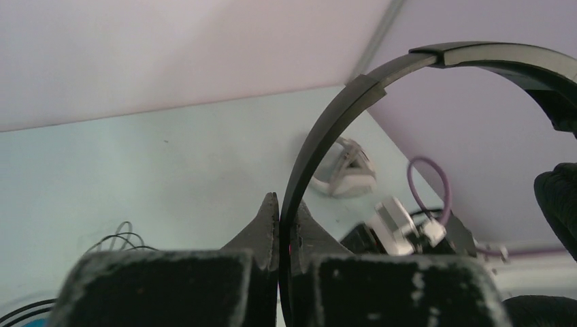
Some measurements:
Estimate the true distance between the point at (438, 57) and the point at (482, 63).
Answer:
Approx. 0.017 meters.
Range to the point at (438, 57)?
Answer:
Approx. 0.088 meters.
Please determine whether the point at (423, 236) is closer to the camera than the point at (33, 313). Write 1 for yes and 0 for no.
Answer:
1
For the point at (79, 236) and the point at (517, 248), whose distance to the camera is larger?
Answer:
The point at (79, 236).
